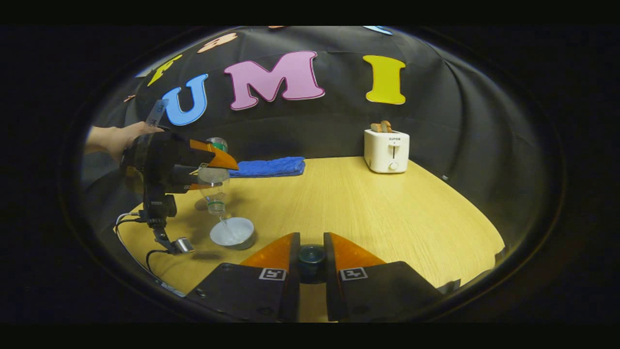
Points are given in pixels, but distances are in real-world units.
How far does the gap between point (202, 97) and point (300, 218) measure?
0.752 meters

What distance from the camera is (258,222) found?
0.331 metres

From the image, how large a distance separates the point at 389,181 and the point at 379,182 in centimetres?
3.7

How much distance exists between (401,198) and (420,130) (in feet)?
1.593

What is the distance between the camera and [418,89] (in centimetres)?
45.8

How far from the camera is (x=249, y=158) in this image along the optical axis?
0.734m

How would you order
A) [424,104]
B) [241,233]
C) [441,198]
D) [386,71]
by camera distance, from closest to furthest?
[241,233] → [441,198] → [386,71] → [424,104]

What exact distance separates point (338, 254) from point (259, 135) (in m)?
0.680

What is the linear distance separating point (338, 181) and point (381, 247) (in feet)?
1.024

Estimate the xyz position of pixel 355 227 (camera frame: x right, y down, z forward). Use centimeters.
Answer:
(8.9, 10.9, 28.7)

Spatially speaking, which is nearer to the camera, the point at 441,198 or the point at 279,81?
the point at 441,198

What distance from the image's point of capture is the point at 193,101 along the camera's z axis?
502mm

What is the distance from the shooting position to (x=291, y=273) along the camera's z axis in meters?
0.075

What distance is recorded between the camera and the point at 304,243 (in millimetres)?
260

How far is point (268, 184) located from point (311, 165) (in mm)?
225

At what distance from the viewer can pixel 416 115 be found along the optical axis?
540 millimetres

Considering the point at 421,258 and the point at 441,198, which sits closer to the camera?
the point at 421,258

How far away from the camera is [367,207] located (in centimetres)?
34.5

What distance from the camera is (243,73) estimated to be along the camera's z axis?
46.3 centimetres

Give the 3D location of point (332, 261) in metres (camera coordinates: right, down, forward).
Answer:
(0.014, 0.063, 0.090)

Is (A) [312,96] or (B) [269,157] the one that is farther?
(B) [269,157]

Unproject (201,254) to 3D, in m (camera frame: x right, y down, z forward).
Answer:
(-0.219, 0.173, 0.217)

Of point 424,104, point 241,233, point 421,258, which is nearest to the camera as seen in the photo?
point 421,258
